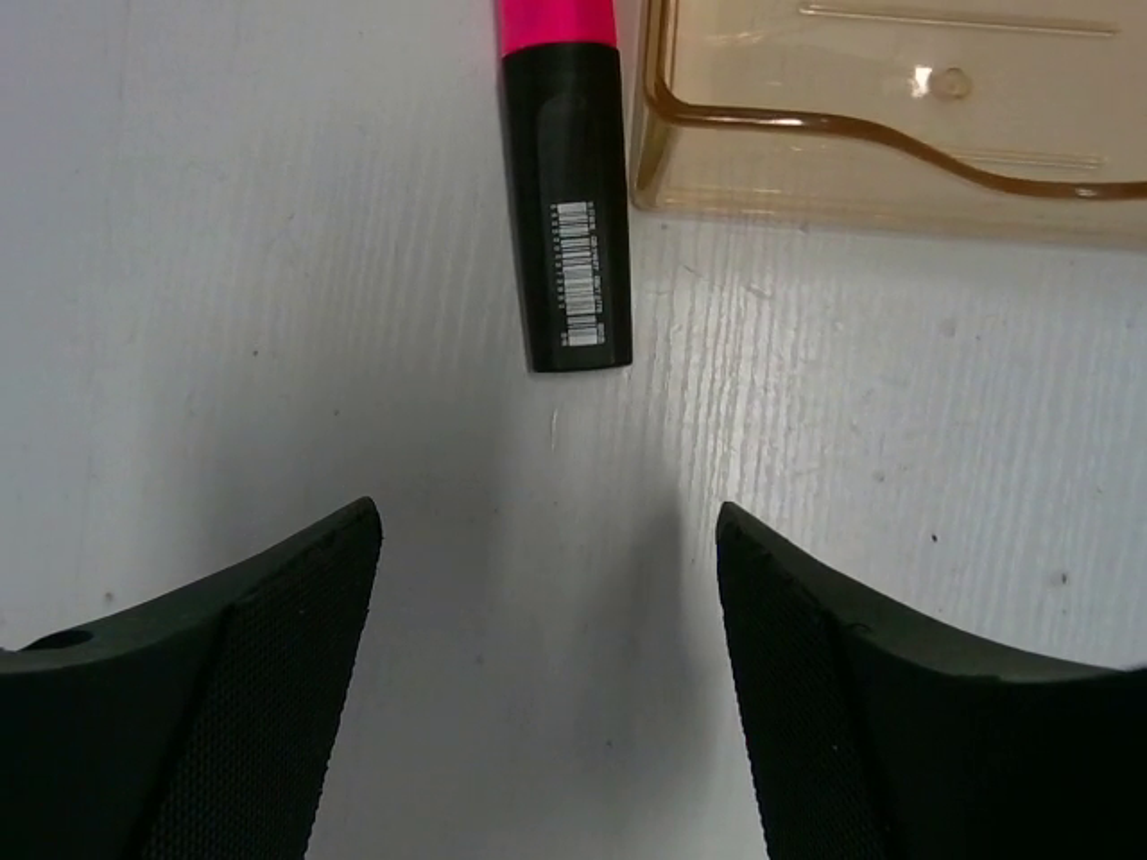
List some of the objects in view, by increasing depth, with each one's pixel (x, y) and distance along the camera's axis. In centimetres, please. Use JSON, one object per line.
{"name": "black and pink highlighter", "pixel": [561, 79], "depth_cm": 15.5}
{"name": "clear plastic tray", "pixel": [1020, 119], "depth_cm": 17.2}

